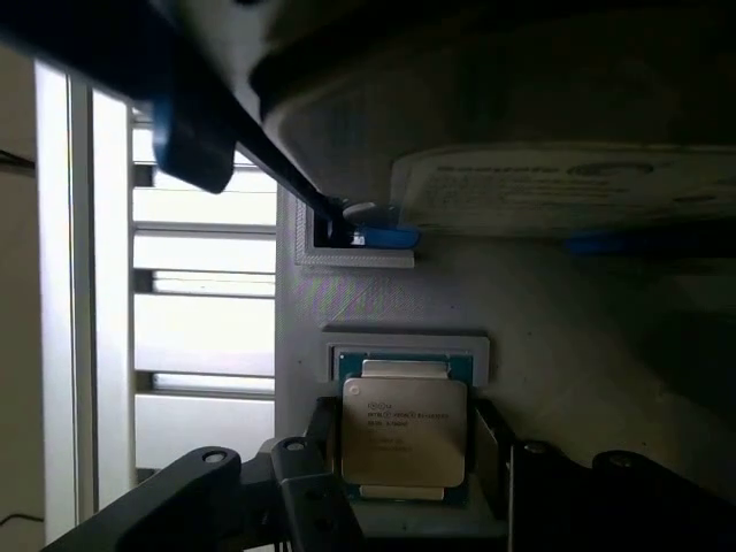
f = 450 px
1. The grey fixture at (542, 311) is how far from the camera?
15.7 cm
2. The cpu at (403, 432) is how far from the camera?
14.7 cm
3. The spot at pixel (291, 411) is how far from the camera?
16.2 cm
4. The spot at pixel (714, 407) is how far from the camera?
15.7 cm
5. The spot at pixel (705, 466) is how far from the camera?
15.9 cm
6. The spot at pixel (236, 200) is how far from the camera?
16.6 cm
